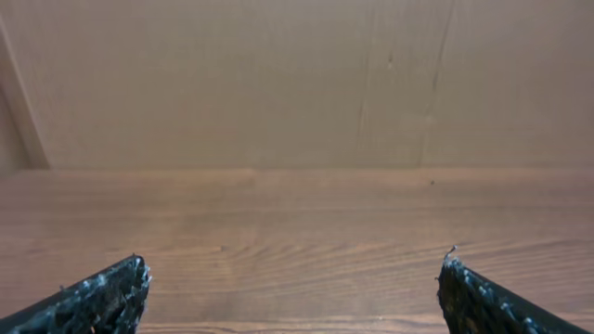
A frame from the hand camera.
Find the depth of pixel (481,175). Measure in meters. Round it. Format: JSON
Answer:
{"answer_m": 0.64}
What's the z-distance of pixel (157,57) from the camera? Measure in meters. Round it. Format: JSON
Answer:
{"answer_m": 0.56}
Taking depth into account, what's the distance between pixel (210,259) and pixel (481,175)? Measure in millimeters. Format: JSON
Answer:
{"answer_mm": 572}
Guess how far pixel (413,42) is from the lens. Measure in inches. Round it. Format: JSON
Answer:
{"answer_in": 22}
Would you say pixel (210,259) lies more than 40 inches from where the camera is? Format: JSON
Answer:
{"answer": false}
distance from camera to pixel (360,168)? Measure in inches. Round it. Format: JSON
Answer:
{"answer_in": 26}
